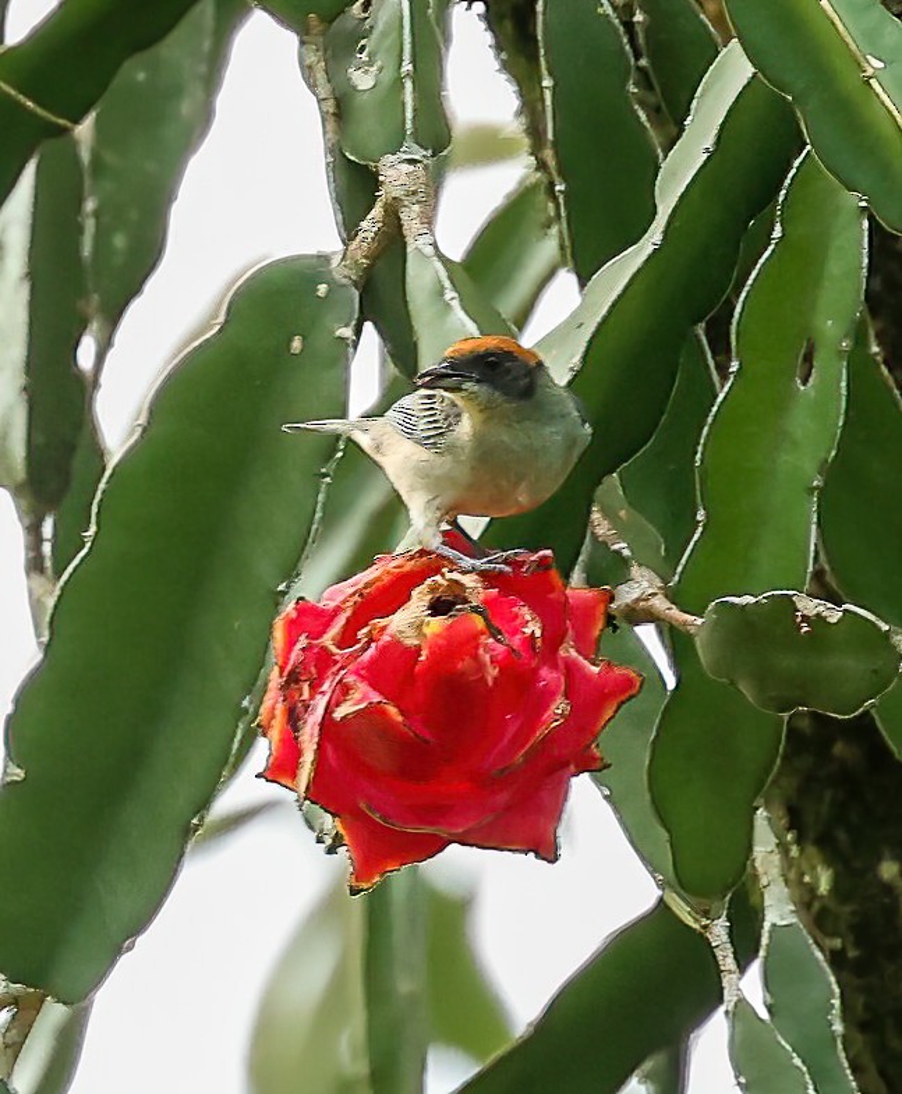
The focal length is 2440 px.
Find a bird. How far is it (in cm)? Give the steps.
Position in the image: (471, 439)
Edges: (287, 431), (577, 403)
Apparent size = sqrt((577 - 287)^2 + (431 - 403)^2) = 291 px
True size: about 9.3 cm
Depth = focal length * true size / apparent size = 2440 * 9.3 / 291 = 78.0 cm
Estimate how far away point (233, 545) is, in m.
0.757
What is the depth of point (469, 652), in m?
0.645
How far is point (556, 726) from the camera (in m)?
0.658
